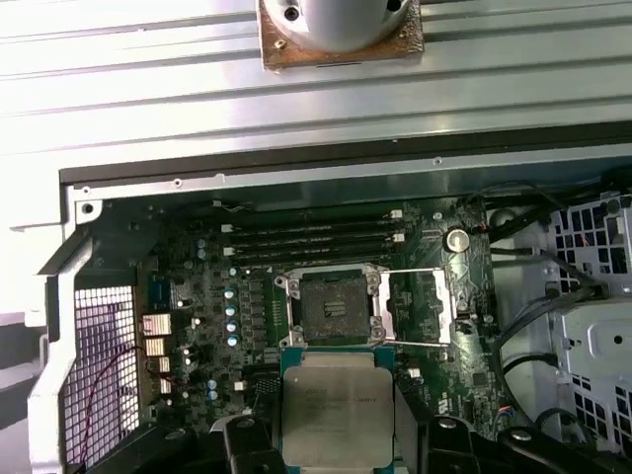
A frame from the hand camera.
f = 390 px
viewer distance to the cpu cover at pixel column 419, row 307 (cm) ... 34.7
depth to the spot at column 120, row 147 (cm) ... 38.6
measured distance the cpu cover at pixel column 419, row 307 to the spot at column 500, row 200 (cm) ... 12.8
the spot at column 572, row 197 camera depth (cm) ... 33.7
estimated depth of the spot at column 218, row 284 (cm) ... 35.1
